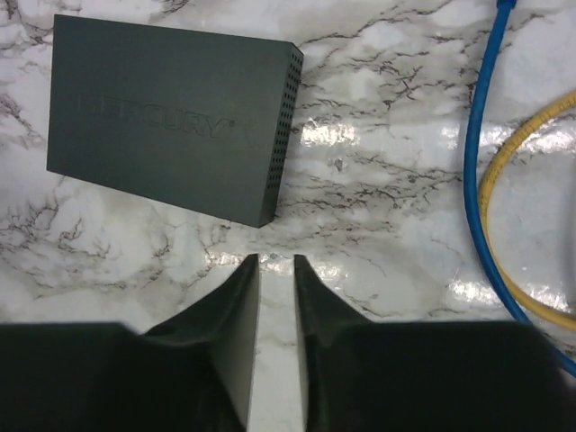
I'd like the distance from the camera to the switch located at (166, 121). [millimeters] about 205 mm
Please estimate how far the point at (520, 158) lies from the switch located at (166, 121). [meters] about 0.193 m
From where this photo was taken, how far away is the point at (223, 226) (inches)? about 9.2 in
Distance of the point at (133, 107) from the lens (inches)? about 8.3 in
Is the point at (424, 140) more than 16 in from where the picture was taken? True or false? false
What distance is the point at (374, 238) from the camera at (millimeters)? about 205 mm
